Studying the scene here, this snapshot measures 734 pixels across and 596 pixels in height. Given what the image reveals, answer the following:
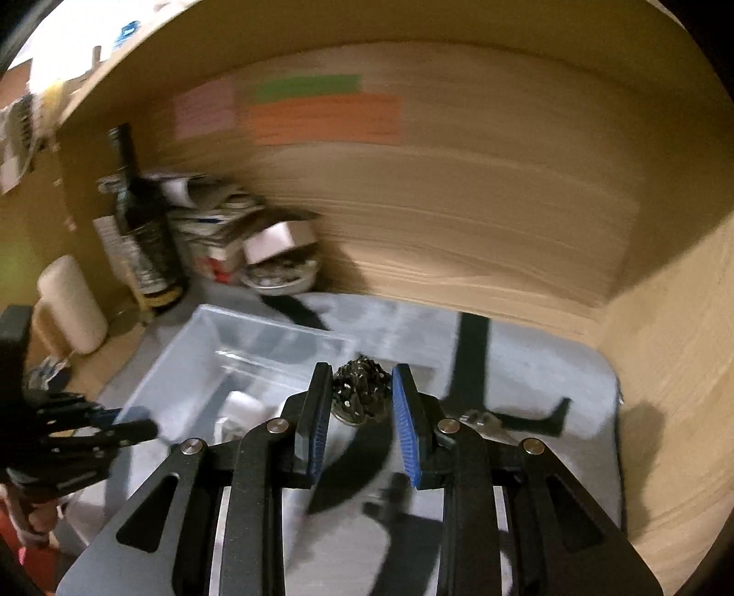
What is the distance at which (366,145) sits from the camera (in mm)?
300

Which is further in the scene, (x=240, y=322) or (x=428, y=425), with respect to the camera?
(x=240, y=322)

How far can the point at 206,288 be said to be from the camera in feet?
1.177

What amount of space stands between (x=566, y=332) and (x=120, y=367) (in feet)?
2.148

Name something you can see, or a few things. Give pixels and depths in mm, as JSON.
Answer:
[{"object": "bin", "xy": [257, 349], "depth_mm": 272}]

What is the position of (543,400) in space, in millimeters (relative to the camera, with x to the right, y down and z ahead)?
(202, 105, 249)

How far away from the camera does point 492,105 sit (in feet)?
0.726

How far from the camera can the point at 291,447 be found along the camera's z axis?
0.073 m

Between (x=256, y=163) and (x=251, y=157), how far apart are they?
0.043ft

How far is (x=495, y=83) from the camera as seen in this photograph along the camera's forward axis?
0.665 feet

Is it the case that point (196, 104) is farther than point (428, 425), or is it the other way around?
point (196, 104)

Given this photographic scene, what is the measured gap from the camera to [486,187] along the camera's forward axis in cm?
28.3

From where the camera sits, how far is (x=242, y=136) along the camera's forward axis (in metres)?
0.335

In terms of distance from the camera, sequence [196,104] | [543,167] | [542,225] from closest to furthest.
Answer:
[543,167], [542,225], [196,104]

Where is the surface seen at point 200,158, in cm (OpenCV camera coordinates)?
(-26.9, -24.7, 37.6)

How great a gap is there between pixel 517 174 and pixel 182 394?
42.7 cm

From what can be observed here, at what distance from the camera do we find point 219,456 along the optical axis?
6.7 centimetres

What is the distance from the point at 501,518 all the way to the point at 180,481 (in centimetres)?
19.5
